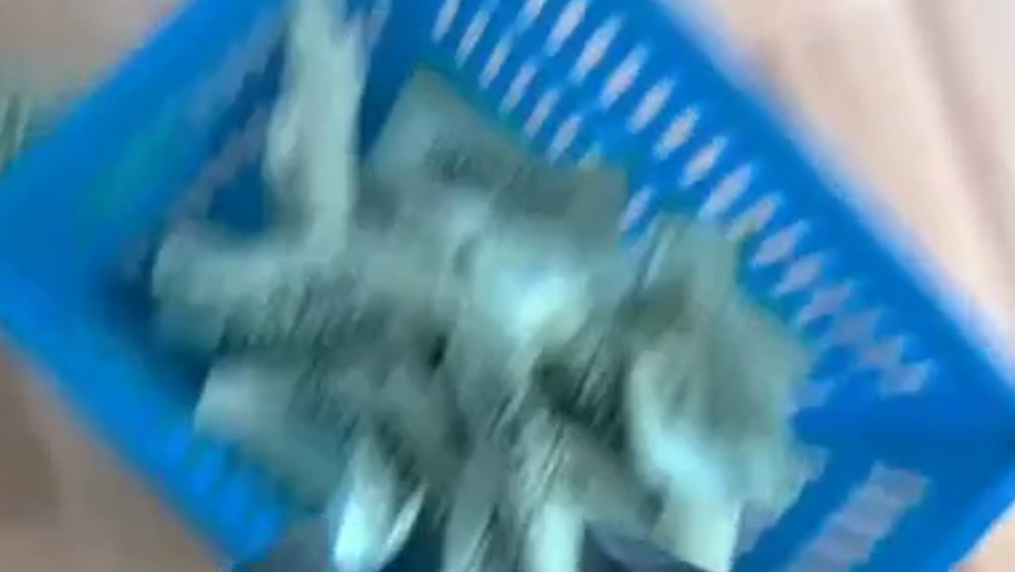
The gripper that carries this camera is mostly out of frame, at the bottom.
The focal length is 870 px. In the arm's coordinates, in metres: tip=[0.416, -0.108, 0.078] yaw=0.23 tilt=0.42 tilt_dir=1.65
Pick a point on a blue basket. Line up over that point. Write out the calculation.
Blue basket: pixel (506, 1)
Spot straight below the gripper: (425, 519)
Offset right in the image: about 0.015 m
Offset up in the image: about 0.095 m
Image right, in the arm's axes = (cos(yaw), sin(yaw)) = (cos(0.23), sin(0.23)) = (0.974, 0.228)
Image up, in the arm's axes = (-sin(yaw), cos(yaw)) = (-0.228, 0.974)
Move = offset right * image right + offset up * image up = 0.015 * (0.974, 0.228) + 0.095 * (-0.228, 0.974) = (-0.007, 0.096) m
Target = tip + move = (0.416, -0.108) + (-0.007, 0.096) = (0.409, -0.012) m
Length of the move = sqrt((-0.007)^2 + 0.096^2) = 0.096 m
Already lined up (within 0.02 m)? 0.096 >= 0.02, so no
